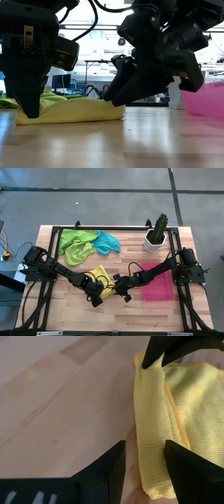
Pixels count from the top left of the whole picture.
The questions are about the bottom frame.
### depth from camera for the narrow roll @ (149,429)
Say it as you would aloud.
thirteen centimetres

